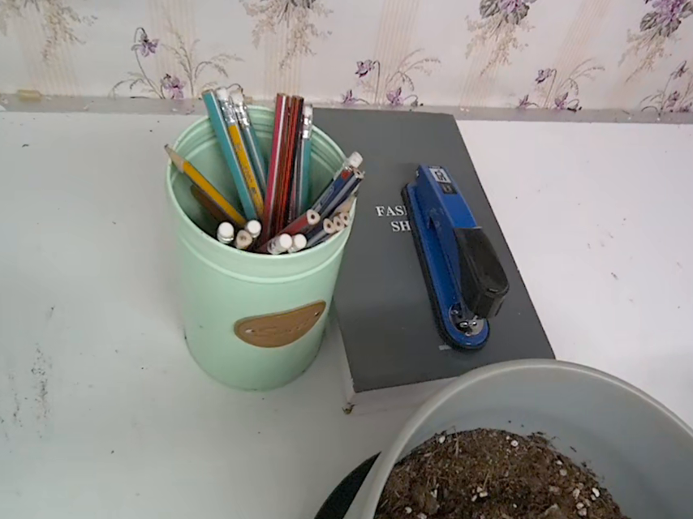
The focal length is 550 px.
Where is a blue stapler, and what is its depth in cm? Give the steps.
Position in the image: (462, 268)
Edge pixels: (436, 166), (483, 345)
Apparent size = sqrt((483 - 436)**2 + (345 - 166)**2) = 185 px
Actual size ~ 14.7 cm
Distance from the camera = focal length * actual size / apparent size = 550 * 14.7 / 185 = 43.7 cm
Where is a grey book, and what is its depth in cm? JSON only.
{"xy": [402, 358], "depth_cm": 39.9}
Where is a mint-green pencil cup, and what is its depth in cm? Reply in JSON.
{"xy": [256, 301], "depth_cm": 30.4}
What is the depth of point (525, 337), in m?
0.439
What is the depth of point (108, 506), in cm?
34.2
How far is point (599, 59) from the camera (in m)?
0.664
